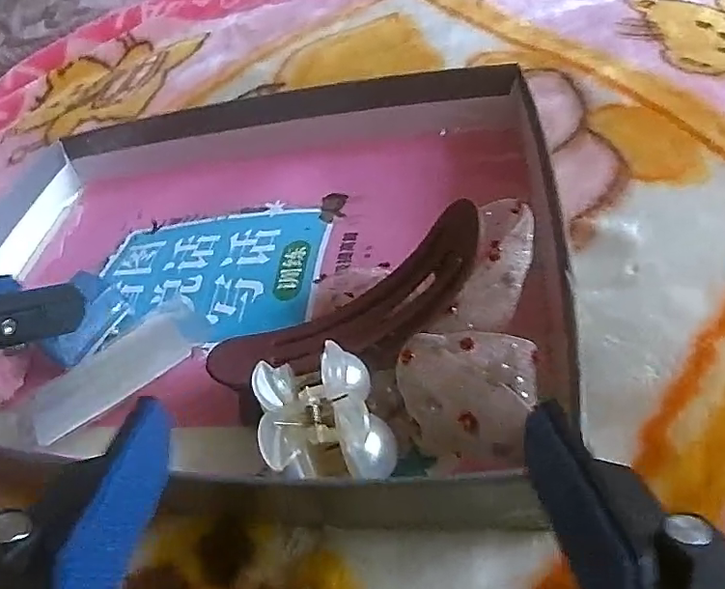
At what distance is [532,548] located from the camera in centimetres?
16.0

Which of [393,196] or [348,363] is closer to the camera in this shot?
[348,363]

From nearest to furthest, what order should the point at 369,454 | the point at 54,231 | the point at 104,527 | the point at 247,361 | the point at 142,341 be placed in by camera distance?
the point at 104,527 → the point at 369,454 → the point at 247,361 → the point at 142,341 → the point at 54,231

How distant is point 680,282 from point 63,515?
8.61 inches

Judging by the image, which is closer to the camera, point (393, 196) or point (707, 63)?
point (393, 196)

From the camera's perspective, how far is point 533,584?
153 mm

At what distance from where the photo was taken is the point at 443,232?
0.642ft

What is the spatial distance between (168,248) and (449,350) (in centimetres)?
18.4

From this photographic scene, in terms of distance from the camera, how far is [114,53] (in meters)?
0.553

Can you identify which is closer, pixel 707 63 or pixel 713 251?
pixel 713 251

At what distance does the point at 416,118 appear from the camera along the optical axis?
31.5 cm

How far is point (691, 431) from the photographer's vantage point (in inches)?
6.61

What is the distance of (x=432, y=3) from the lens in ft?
1.546

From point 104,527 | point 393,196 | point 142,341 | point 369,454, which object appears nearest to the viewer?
point 104,527

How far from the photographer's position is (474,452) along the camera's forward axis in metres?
0.155

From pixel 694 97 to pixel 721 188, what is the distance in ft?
0.294

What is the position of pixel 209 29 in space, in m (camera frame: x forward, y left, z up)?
(0.537, 0.153, 0.263)

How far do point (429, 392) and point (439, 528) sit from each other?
0.043m

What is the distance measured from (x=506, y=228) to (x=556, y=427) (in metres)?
0.097

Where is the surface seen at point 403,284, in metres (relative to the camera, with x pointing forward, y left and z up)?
(0.198, -0.014, 0.003)

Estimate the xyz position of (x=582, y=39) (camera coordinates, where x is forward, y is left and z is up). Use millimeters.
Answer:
(371, -157, 178)

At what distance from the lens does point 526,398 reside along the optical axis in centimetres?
14.8

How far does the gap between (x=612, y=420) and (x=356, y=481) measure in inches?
3.55
